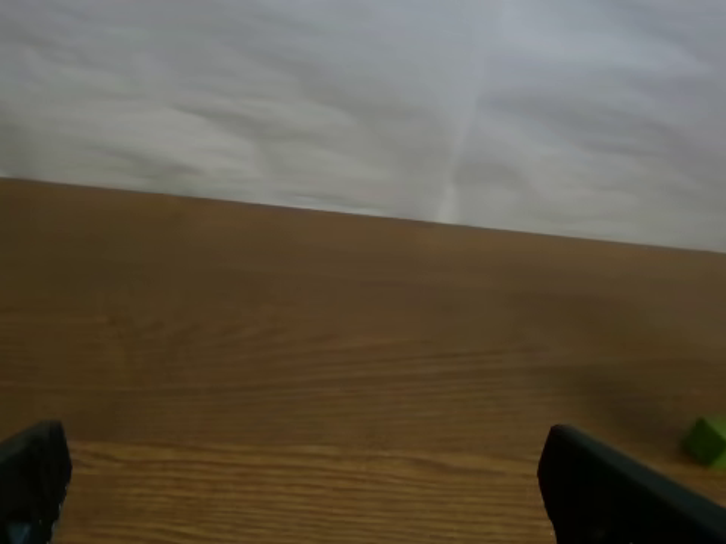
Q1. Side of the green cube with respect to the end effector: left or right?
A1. right

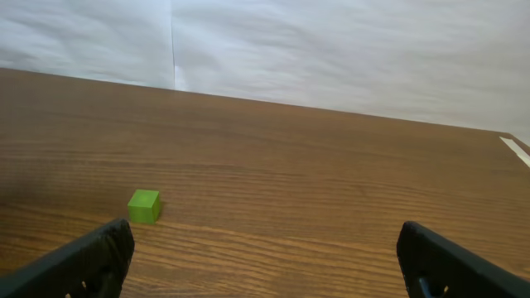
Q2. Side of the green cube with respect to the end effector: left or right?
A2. left

